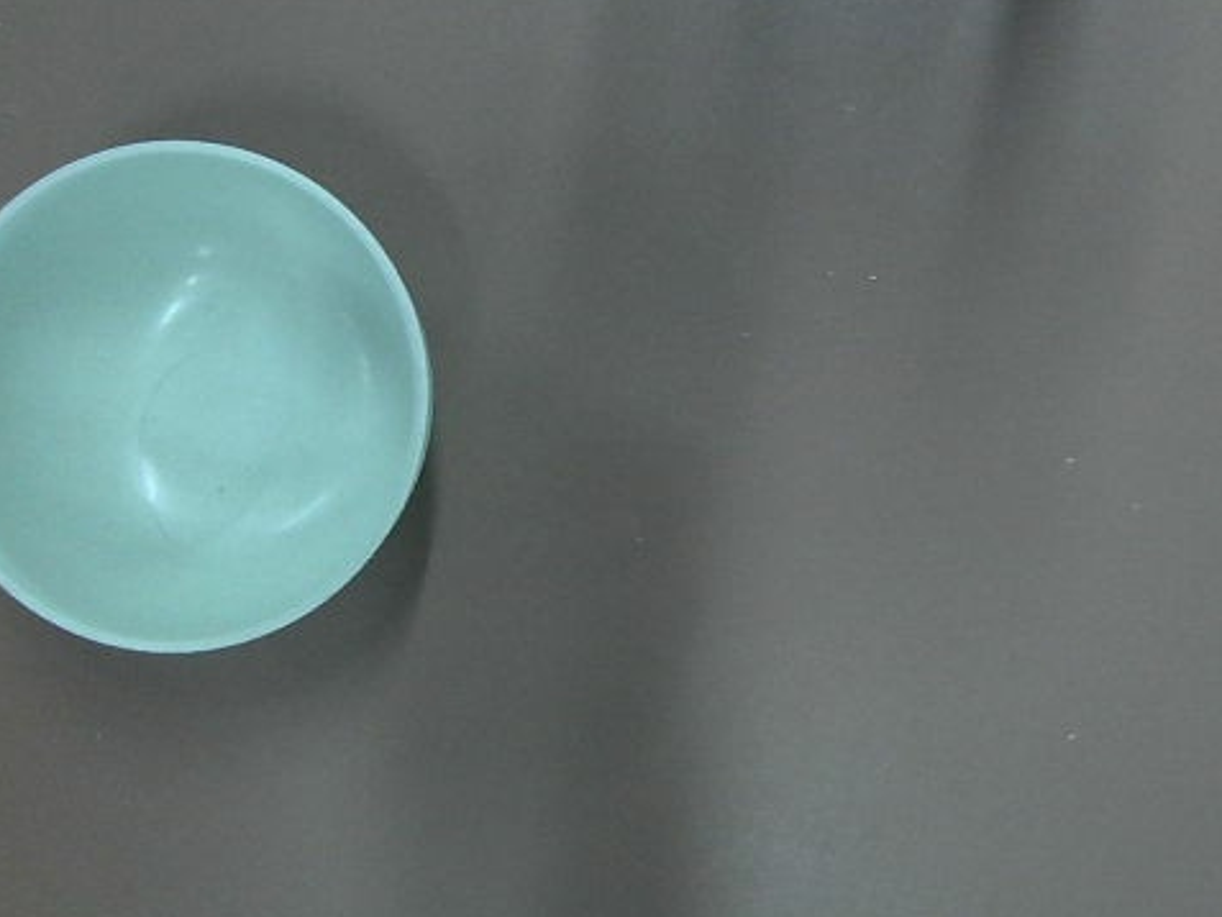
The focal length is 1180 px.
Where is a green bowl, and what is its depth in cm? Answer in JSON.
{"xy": [180, 395], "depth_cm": 36.1}
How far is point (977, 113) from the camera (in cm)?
36.6
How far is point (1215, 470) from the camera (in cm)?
36.2
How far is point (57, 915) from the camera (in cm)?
36.3
